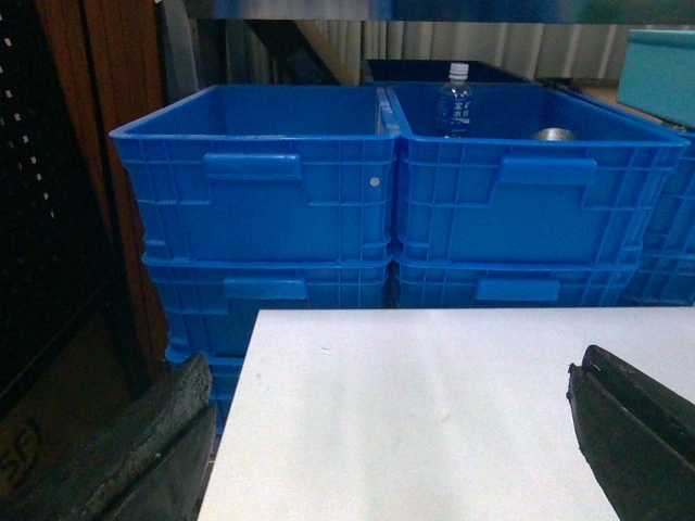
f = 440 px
Give me the fingertip distance to the crate at pixel x=247, y=173.
(1) 40 cm
(2) 63 cm
1
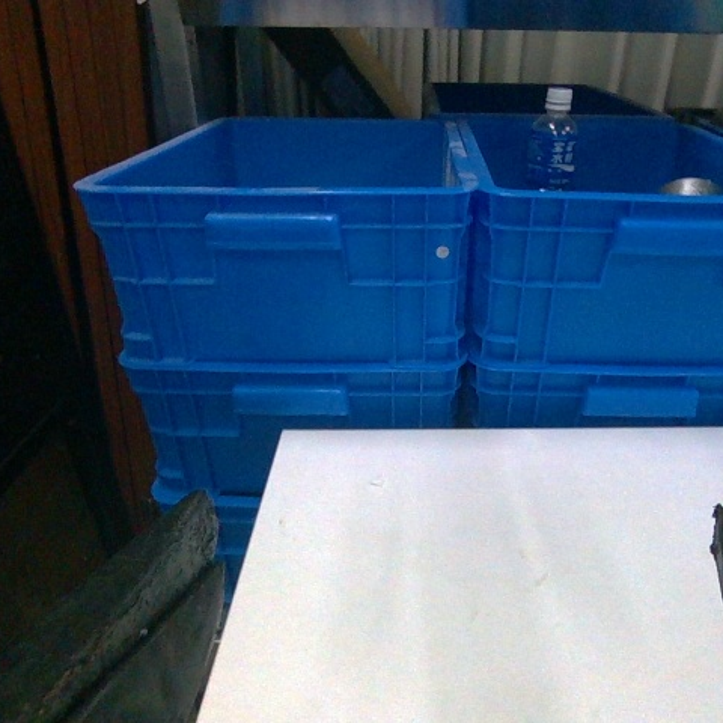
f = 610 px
Give me the fingertip distance to the crate at pixel x=267, y=240.
(1) 12 cm
(2) 40 cm
(3) 22 cm
(4) 75 cm
2
